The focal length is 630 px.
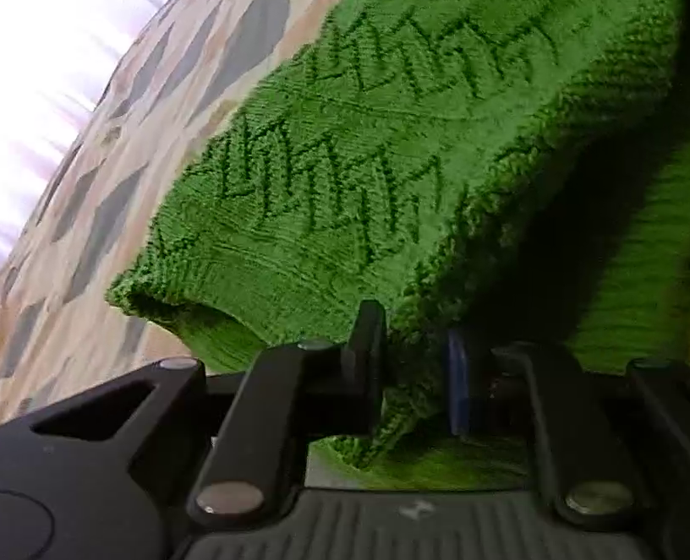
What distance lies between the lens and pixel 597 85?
14.1 centimetres

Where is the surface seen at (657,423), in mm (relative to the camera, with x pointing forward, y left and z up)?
(78, -42, -21)

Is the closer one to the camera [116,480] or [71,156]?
[116,480]

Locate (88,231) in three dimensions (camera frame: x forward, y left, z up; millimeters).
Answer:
(695, 301, 48)

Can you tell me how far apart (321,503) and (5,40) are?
199.4cm

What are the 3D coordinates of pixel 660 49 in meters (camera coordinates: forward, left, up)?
(0.134, -0.078, 0.056)

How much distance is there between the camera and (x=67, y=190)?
39.60 inches

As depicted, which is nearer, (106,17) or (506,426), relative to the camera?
(506,426)

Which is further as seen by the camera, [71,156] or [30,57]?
[30,57]

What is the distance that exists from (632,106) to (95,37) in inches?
76.24

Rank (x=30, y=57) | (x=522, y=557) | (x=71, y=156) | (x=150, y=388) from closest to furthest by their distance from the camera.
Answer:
(x=522, y=557)
(x=150, y=388)
(x=71, y=156)
(x=30, y=57)

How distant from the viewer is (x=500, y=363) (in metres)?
0.10

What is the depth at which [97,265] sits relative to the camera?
582 millimetres

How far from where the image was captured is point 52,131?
174.4cm

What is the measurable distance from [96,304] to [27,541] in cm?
49.3

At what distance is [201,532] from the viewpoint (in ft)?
0.21

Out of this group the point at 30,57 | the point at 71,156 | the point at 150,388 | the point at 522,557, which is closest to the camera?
the point at 522,557

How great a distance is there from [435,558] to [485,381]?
0.158 feet

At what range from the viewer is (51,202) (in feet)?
3.55

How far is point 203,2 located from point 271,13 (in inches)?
18.78

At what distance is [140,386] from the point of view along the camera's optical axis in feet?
0.31

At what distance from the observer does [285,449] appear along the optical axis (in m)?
0.08

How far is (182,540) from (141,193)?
550 millimetres
